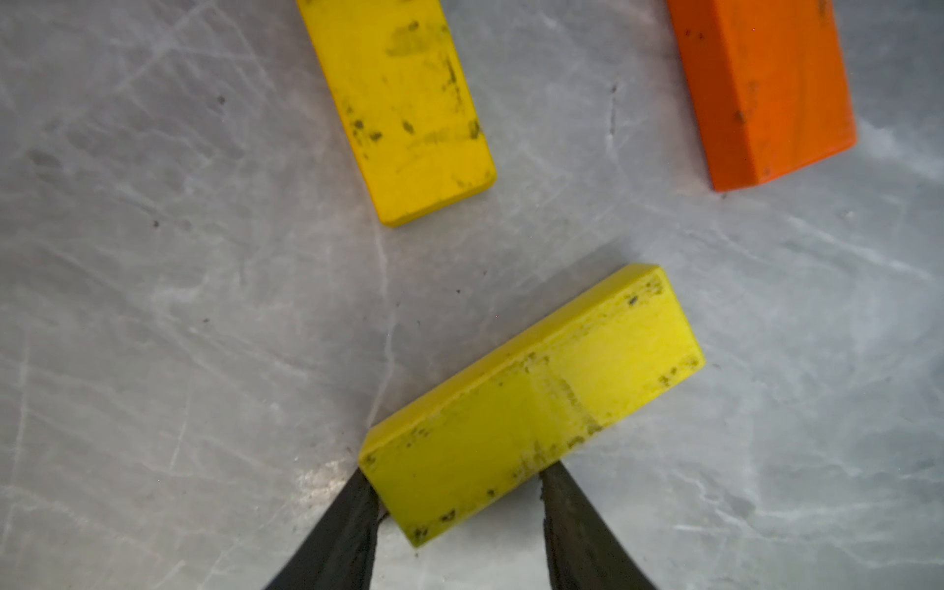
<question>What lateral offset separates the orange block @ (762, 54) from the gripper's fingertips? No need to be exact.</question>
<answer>0.07 m to the right</answer>
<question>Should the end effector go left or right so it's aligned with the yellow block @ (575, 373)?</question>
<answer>Right</answer>
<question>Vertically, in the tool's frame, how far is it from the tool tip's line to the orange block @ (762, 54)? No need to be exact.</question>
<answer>0.10 m up</answer>
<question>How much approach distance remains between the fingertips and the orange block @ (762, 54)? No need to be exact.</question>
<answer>Approximately 0.03 m</answer>
